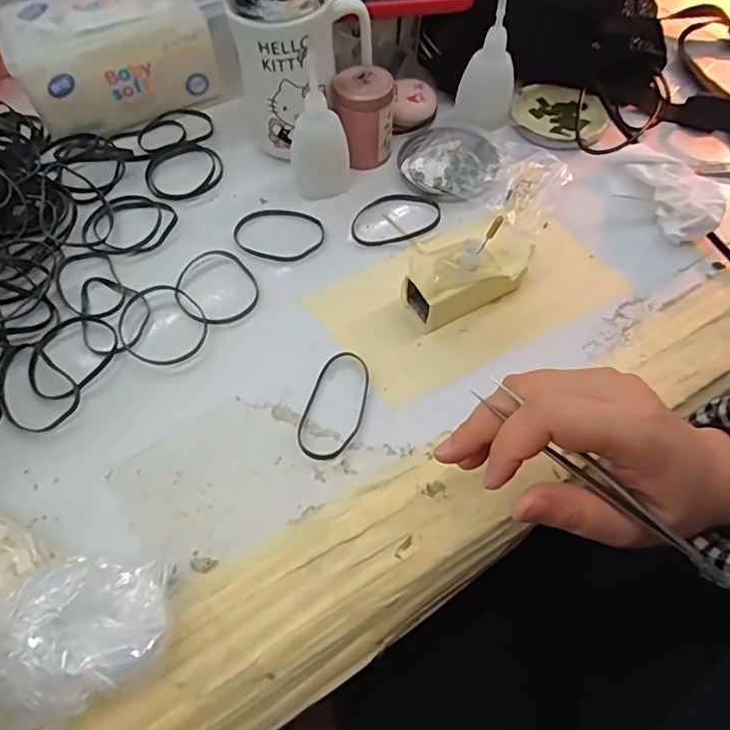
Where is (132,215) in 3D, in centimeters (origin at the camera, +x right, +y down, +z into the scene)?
(-18.2, -11.6, 43.4)

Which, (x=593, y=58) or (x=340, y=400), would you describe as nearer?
(x=340, y=400)

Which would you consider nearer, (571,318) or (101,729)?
(101,729)

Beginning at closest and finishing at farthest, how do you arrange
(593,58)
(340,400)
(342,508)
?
(342,508) → (340,400) → (593,58)

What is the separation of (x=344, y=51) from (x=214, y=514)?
368mm

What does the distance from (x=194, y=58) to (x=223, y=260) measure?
0.20 m

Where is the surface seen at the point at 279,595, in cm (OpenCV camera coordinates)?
(-4.4, 11.8, 29.1)

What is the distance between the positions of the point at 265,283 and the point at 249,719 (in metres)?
0.26

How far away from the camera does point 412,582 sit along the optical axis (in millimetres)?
300

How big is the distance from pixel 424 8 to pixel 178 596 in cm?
45.4

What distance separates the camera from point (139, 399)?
35.5 cm

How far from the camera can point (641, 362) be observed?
0.37 m

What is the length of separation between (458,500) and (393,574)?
5.5 centimetres

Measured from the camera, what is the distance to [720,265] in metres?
0.41

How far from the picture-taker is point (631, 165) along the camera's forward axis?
0.45 m

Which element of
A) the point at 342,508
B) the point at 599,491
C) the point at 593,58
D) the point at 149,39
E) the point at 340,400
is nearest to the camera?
the point at 599,491

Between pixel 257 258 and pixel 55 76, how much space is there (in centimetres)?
22.0

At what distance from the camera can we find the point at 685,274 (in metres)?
0.40

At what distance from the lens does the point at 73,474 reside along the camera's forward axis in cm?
33.3

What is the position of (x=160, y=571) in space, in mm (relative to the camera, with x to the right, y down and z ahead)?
(-110, 111, 303)

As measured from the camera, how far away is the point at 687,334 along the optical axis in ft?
1.23

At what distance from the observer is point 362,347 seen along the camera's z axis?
370 millimetres

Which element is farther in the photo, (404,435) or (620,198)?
(620,198)
